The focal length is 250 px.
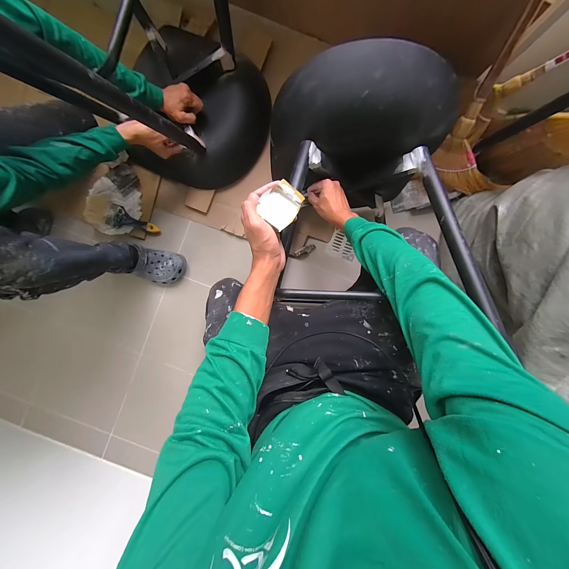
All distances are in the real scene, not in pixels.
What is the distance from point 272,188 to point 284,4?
71.1 cm

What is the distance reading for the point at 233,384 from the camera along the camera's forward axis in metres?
0.318

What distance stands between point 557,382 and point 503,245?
0.303 metres

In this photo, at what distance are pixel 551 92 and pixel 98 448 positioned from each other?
1.809 m

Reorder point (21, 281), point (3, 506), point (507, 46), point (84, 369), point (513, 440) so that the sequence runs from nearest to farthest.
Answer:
1. point (513, 440)
2. point (21, 281)
3. point (507, 46)
4. point (3, 506)
5. point (84, 369)

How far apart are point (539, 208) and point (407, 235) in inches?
11.39

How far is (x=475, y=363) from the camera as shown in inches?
9.87

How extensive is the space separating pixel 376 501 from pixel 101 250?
66.9 centimetres

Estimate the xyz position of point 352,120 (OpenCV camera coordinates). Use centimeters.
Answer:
(13.5, -32.7, 49.1)

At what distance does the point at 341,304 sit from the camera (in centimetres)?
53.8

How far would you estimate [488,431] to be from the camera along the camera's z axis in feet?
0.653

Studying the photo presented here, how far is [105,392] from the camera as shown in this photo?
91.6 cm

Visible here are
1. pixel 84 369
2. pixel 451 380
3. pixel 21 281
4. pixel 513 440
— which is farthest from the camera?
pixel 84 369

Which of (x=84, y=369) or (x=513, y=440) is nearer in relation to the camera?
(x=513, y=440)

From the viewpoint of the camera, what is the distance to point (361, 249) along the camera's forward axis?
47.7cm

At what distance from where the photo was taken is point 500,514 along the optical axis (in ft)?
0.541

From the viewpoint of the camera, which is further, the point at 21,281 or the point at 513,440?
the point at 21,281

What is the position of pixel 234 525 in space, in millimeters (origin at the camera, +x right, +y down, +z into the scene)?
(-48, 231, 237)

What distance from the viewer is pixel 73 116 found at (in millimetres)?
703

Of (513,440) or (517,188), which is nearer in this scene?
(513,440)

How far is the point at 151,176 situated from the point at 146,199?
0.247ft

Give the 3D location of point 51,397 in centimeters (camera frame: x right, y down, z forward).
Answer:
(-82.1, 39.9, 87.0)

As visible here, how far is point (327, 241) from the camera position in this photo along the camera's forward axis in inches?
33.03
